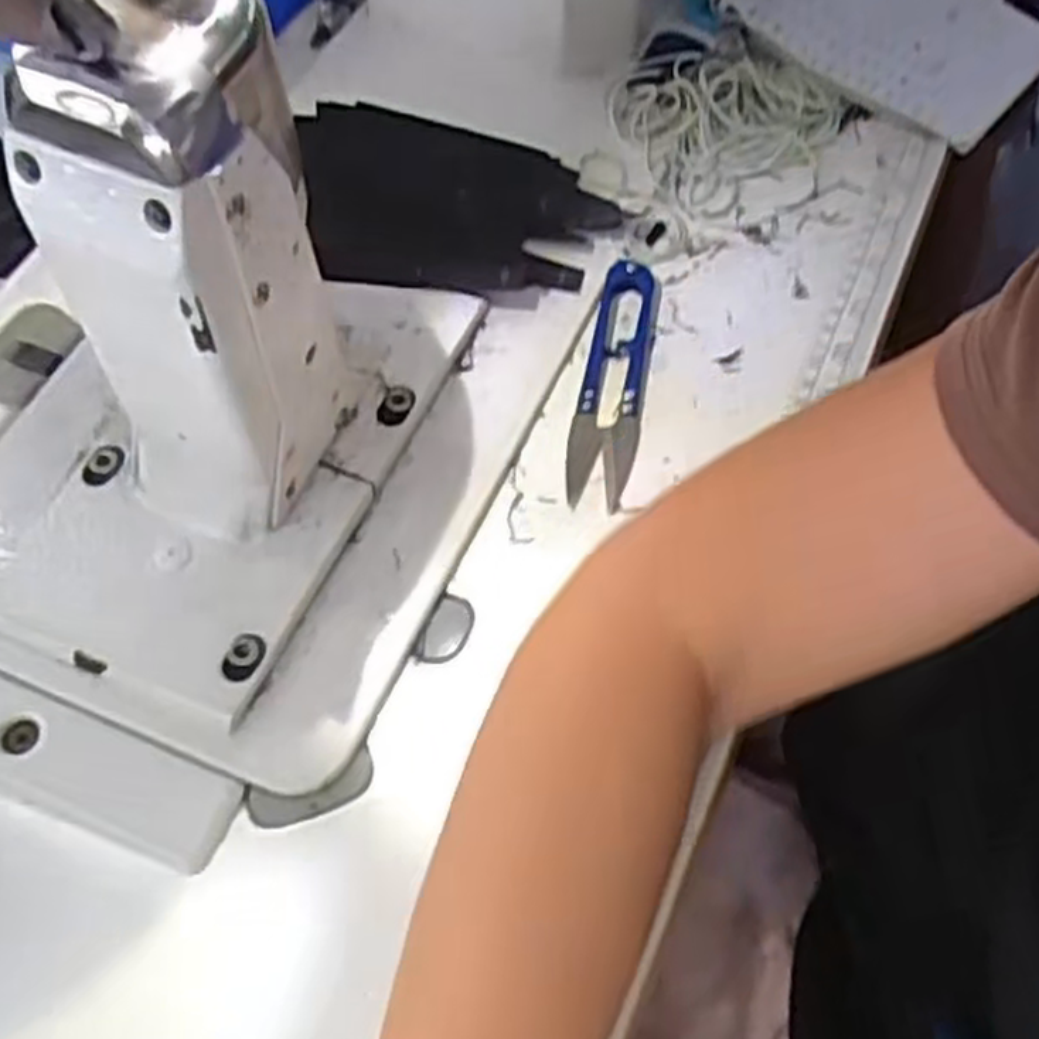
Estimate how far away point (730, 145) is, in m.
0.508
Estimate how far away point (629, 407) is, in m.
0.441
